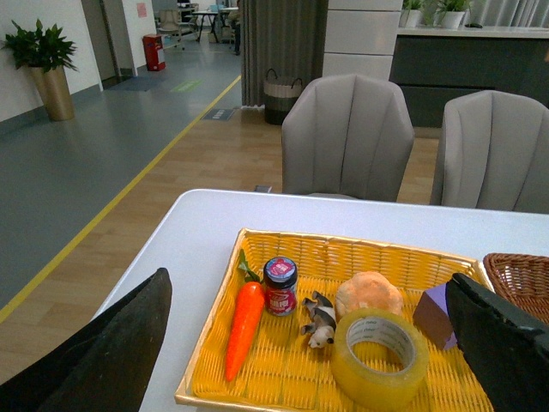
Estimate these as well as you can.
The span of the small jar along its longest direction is 8.6cm.
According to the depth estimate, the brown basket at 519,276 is 53.3cm from the camera.
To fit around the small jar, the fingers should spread 4.0cm.
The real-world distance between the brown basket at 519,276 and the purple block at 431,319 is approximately 19.4cm.
